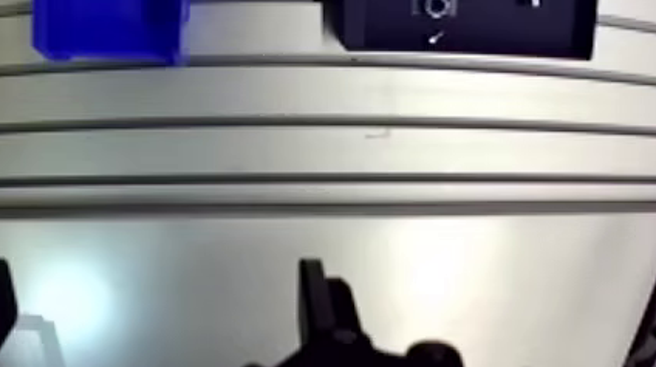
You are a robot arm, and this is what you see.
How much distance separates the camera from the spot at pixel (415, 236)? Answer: 52.2 centimetres
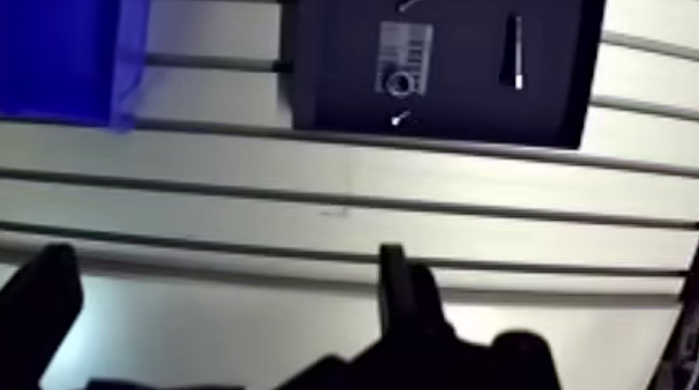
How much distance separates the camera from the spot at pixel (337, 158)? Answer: 46.5 centimetres
